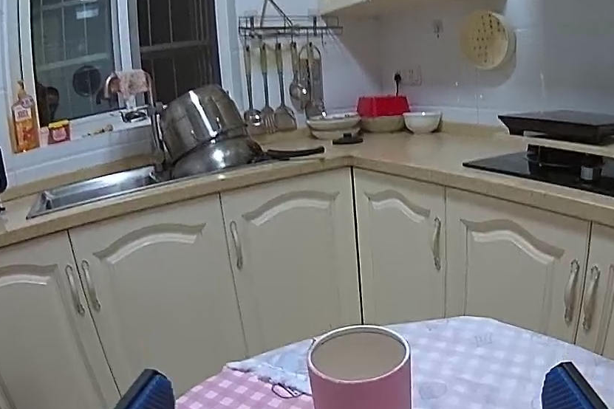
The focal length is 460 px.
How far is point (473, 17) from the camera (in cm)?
150.7
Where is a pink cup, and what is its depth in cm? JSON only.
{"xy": [357, 367], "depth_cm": 37.9}
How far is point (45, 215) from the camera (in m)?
0.97
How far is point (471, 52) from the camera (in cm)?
157.2
